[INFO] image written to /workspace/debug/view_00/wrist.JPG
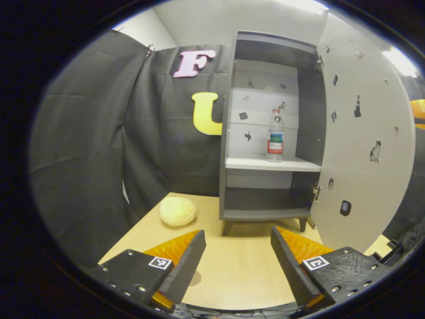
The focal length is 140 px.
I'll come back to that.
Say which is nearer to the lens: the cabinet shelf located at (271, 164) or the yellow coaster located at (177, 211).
the cabinet shelf
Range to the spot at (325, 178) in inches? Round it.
~14in
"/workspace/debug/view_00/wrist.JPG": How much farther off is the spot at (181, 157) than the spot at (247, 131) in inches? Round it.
~8in
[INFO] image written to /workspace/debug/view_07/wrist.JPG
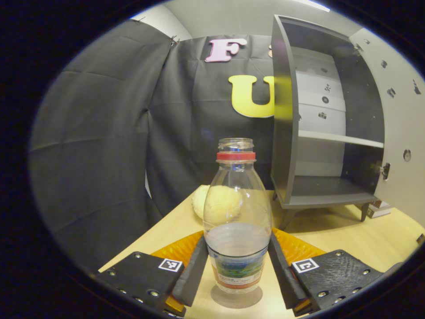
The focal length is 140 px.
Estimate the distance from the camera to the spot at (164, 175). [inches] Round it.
~34in
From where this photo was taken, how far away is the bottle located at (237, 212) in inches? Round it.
~4in
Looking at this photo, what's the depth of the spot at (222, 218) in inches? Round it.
~4in
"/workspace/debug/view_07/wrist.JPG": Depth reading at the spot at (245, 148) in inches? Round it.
~4in
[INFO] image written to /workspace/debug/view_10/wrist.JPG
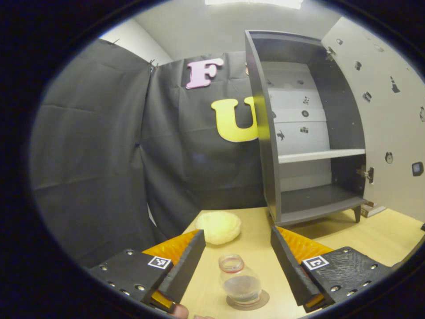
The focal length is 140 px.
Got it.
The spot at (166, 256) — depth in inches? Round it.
~3in
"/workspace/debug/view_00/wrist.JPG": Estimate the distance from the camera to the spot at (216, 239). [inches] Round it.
~20in
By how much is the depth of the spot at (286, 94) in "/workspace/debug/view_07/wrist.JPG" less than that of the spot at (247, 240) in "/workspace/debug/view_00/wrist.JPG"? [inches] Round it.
5in
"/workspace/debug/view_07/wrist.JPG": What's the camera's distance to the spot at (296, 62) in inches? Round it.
~19in
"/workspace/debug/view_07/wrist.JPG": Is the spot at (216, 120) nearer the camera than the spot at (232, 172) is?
no
